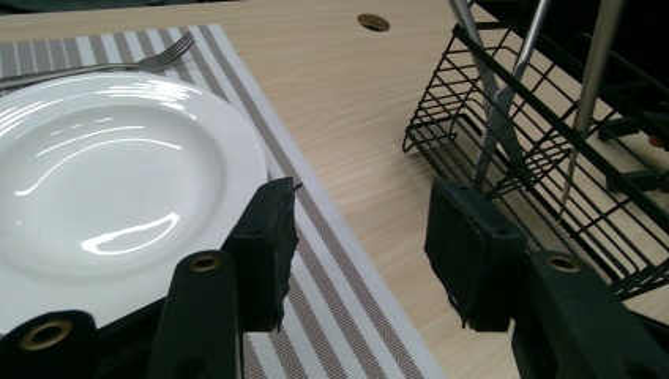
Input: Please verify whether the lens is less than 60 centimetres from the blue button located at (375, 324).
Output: I can't spot any blue button.
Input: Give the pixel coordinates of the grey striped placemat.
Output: (347, 285)
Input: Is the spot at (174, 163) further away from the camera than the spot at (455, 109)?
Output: No.
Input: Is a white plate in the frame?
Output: Yes.
